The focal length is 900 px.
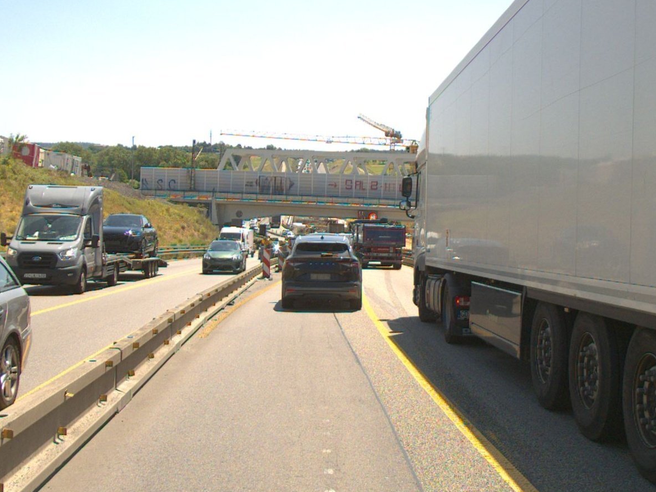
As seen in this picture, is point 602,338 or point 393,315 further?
point 393,315

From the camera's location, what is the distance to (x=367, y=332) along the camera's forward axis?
1520 cm

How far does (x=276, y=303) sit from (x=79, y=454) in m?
15.5

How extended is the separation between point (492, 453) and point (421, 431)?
2.51ft

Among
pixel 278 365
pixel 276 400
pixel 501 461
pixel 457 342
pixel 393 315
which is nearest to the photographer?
pixel 501 461

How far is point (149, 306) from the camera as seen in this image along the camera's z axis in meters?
20.1

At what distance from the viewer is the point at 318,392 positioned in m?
9.13

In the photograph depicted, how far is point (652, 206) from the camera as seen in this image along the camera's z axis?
5719 millimetres

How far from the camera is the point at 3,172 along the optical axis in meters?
58.0

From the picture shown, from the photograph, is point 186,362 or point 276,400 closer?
point 276,400

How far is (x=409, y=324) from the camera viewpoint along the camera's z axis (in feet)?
56.1

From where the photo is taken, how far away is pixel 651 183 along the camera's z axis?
5795 millimetres

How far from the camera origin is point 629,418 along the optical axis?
629 cm

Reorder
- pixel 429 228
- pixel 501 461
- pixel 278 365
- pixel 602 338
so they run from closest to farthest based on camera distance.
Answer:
pixel 501 461 → pixel 602 338 → pixel 278 365 → pixel 429 228

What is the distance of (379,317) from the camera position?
60.1 feet

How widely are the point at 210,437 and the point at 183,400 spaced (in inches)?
64.9

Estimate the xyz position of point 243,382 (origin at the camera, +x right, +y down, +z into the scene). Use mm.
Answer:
(-906, 1397, 9661)

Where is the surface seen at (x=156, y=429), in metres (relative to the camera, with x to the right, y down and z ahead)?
(-1.40, 1.42, 7.30)

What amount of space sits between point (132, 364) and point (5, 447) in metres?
4.04

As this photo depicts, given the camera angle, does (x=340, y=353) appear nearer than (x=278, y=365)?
No

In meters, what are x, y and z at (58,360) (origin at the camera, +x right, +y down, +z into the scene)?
(-3.31, 1.34, 11.04)

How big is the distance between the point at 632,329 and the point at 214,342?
26.1ft

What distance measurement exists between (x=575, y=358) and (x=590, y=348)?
0.69ft
